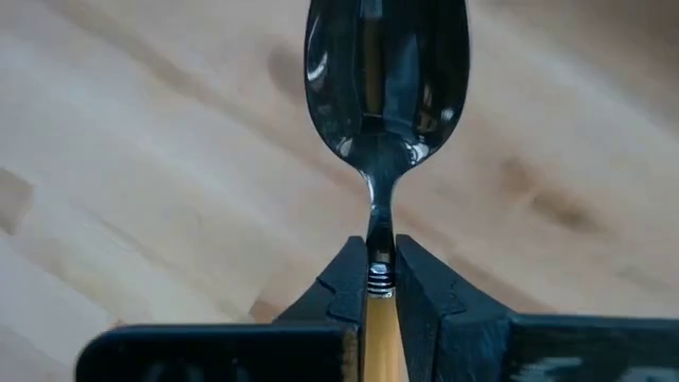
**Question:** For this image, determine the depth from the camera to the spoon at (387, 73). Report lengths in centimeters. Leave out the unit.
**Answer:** 8

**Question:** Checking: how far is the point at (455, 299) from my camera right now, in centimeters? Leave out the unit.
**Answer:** 7

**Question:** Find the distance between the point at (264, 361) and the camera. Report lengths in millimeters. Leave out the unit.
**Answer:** 35

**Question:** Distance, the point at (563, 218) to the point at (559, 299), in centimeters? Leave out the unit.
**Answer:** 4

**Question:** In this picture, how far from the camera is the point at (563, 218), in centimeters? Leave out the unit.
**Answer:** 15

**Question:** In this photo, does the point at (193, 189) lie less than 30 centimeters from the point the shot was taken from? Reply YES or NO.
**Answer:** YES

